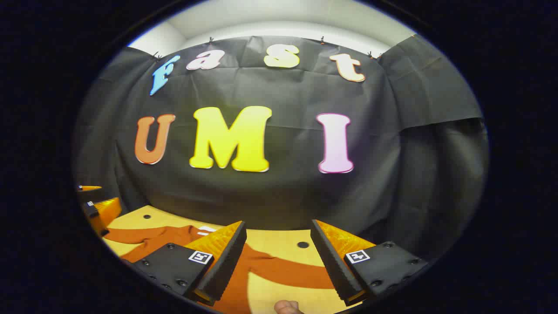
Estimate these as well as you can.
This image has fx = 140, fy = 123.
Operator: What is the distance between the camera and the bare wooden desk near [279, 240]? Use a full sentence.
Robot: Relative to the camera, the bare wooden desk near [279, 240] sits at a depth of 52.0 cm.
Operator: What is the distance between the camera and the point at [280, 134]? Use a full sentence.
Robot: Relative to the camera, the point at [280, 134] sits at a depth of 58.3 cm.
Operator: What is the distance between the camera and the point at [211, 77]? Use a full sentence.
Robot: Relative to the camera, the point at [211, 77] sits at a depth of 54.4 cm.
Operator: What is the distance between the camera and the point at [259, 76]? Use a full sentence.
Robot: Relative to the camera, the point at [259, 76] sits at a depth of 56.6 cm.
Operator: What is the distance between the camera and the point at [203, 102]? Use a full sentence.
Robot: Relative to the camera, the point at [203, 102] sits at a depth of 55.4 cm.
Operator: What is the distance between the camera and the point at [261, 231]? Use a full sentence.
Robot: Relative to the camera, the point at [261, 231] sits at a depth of 59.9 cm.
